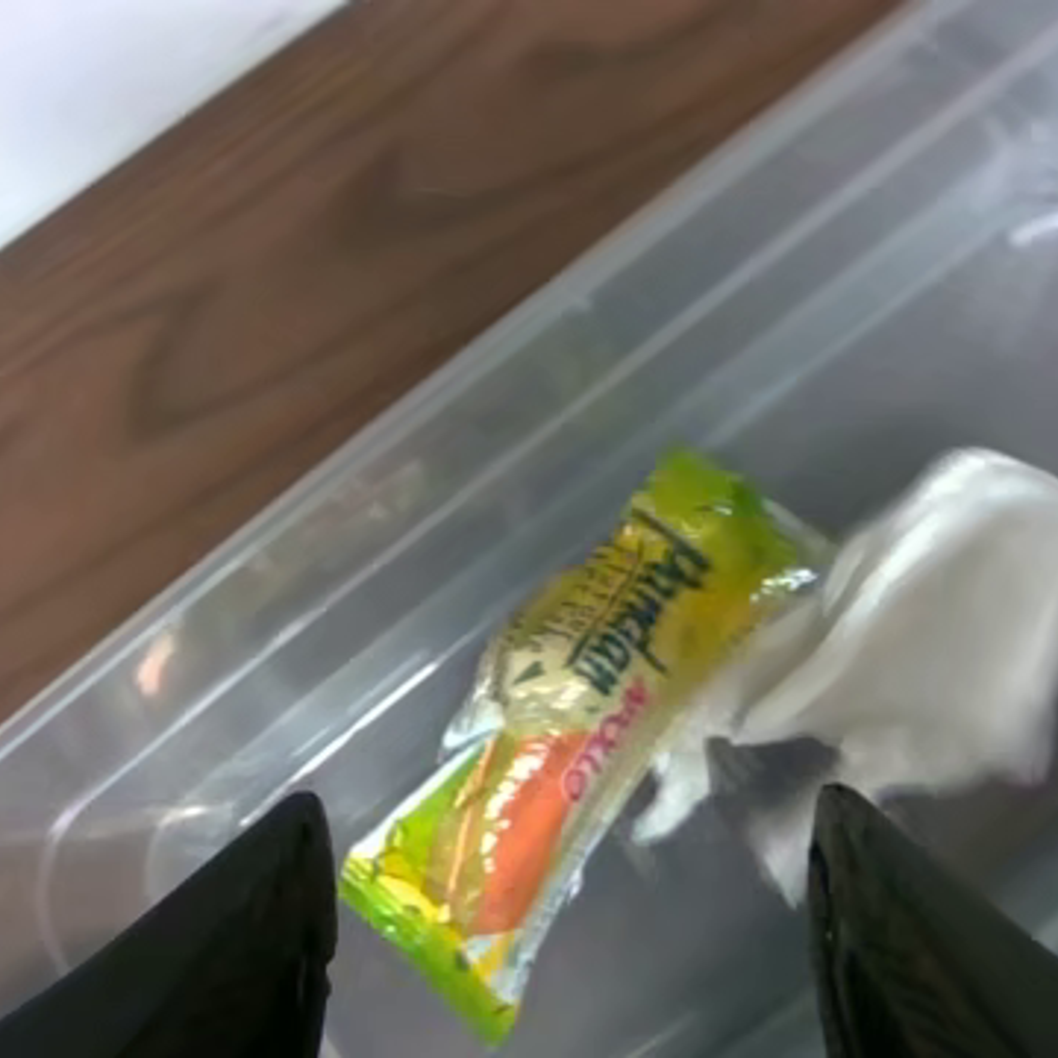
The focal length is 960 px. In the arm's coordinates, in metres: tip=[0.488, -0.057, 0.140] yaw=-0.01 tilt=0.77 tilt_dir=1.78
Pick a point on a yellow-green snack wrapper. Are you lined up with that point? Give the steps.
Yellow-green snack wrapper: at (624, 633)
Where the gripper would land if lowered vertically: (673, 855)
Offset right in the picture ≈ -0.007 m
Offset up in the picture ≈ 0.047 m
Picture right, in the arm's axes = (cos(yaw), sin(yaw)) = (cos(-0.01), sin(-0.01)) = (1.000, -0.010)
Picture up, in the arm's axes = (-sin(yaw), cos(yaw)) = (0.010, 1.000)
Move = offset right × picture right + offset up × picture up = -0.007 × (1.000, -0.010) + 0.047 × (0.010, 1.000) = (-0.007, 0.047) m
Goal = tip + move = (0.488, -0.057) + (-0.007, 0.047) = (0.481, -0.010) m
Length of the move = √((-0.007)² + 0.047²) = 0.048 m
Lined up (within 0.02 m)? 0.048 ≥ 0.02, so no
